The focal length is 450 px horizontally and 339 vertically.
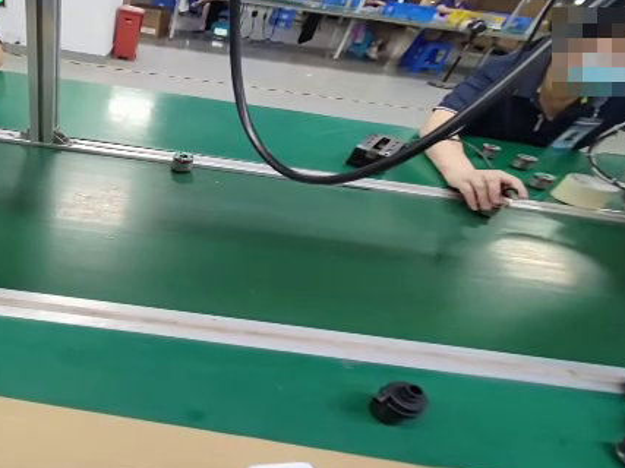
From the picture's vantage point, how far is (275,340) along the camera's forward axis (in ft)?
1.562

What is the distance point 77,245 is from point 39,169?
0.195 m

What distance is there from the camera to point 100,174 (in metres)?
0.661

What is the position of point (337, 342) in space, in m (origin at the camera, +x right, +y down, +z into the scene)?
(0.019, 0.143, 0.508)

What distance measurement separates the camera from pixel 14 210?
20.26 inches

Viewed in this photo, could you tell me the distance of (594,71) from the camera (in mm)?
1151

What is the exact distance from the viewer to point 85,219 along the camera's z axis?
0.579m

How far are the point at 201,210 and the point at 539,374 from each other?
46.1 centimetres

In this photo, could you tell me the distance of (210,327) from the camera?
1.516ft

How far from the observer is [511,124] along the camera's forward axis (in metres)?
1.291

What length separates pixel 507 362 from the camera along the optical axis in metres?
0.580

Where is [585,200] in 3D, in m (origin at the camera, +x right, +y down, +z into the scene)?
(0.495, -0.096, 1.083)

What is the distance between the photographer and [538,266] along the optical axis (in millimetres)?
898

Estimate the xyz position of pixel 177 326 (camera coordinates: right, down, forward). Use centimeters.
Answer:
(-13.1, 12.2, 44.6)
